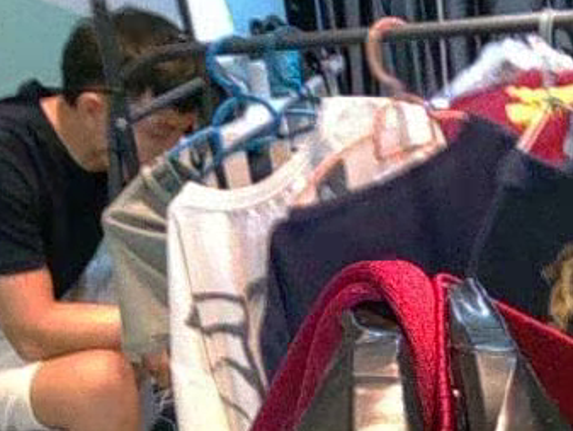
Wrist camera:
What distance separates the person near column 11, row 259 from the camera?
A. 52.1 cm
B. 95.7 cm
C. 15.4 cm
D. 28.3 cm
B. 95.7 cm
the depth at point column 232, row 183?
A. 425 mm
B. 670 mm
B. 670 mm
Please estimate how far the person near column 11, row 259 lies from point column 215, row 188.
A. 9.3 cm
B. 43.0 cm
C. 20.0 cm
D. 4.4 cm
B. 43.0 cm
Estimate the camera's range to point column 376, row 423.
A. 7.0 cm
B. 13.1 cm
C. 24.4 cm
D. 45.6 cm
A. 7.0 cm
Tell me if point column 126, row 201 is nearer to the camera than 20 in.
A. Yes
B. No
B. No
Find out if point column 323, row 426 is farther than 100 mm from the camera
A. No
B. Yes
A. No
